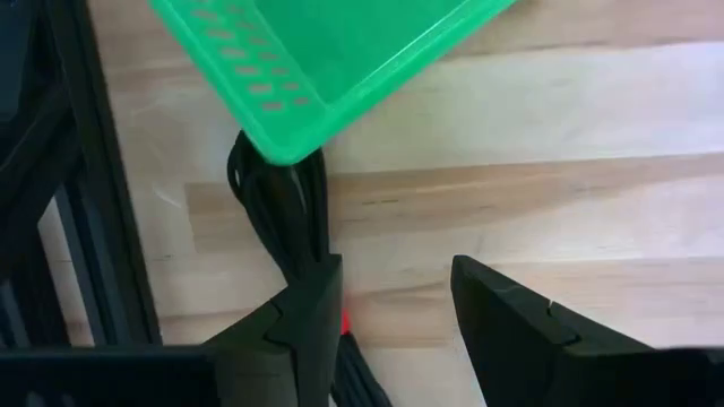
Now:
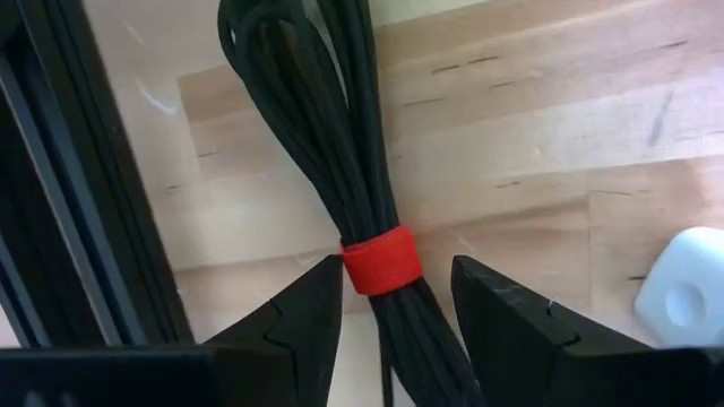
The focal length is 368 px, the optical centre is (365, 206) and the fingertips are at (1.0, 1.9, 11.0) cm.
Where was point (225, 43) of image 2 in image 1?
[230, 178]
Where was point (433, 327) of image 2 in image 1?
[362, 372]
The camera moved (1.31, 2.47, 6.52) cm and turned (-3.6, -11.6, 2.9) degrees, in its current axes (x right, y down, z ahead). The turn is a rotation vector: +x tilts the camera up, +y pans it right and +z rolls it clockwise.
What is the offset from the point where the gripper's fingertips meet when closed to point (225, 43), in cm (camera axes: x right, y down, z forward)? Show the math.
In image 1: (230, 178)
Lens distortion: small
With the camera's turn undone = (230, 178) rotated by (3.6, 11.6, -2.9) degrees = (307, 161)
Disparity in y = 161 - 43 = 118 px
Pixels from centre = 161 - 206 = -45 px
Depth = (focal length × move down - pixels from centre × move ahead) / disparity = (368 × 2.47 - (-45) × 6.52) / 118 = (908.96 - (-293.4)) / 118 = 1202.36 / 118 = 10.2 cm
Right of the camera = (x - centre x) × depth / focal length = (225 - 365) × 10.2 / 368 = -3.9 cm
Down from the camera = (y - centre y) × depth / focal length = (43 - 206) × 10.2 / 368 = -4.5 cm
From the fingertips = (right, down, depth) - fingertips = (-3.9, -4.5, 10.2) - (1.0, 1.9, 11.0) = (-4.9, -6.4, -0.8) cm
Between the fingers? no
